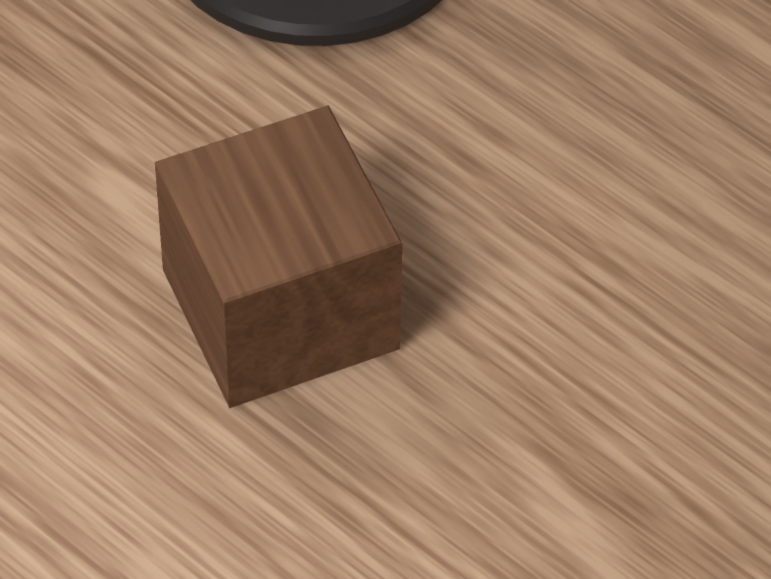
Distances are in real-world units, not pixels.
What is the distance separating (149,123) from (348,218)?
0.091 meters

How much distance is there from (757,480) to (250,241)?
13.0cm

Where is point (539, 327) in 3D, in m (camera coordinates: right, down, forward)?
(0.037, 0.009, 0.795)

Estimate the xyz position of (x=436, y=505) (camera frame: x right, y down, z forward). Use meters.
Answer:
(0.012, 0.050, 0.766)

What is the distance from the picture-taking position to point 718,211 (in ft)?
2.677

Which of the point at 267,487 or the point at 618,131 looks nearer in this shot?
the point at 267,487

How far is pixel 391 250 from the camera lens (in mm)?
756

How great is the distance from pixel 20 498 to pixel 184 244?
0.228 ft

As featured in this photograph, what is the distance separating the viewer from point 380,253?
755mm

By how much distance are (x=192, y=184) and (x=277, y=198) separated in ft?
0.065

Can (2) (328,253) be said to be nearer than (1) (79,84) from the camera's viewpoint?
Yes

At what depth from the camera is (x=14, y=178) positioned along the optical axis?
0.820m

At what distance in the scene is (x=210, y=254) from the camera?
2.470 ft

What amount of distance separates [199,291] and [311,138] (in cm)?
4.4

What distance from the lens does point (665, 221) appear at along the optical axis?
0.814 meters

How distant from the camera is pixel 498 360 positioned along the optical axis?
0.789 meters

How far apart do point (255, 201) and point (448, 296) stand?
0.063 meters

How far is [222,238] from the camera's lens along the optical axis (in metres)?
0.755

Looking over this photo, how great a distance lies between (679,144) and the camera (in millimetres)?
828

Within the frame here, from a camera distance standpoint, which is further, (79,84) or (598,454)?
(79,84)

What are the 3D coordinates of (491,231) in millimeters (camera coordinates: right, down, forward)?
(26, -14, 812)
